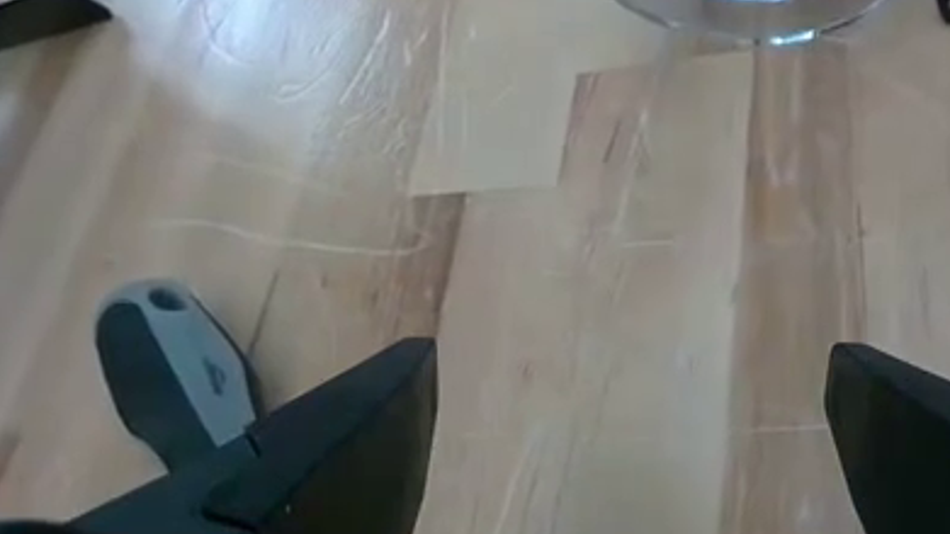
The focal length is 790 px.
Prompt: Poking the grey handle @ [178, 362] so it moves away from the image's vertical centre line: right or left side?
Response: right

Prompt: If the robot turns its camera a little to the left, does the grey handle @ [178, 362] move toward the middle of the view?
Response: yes

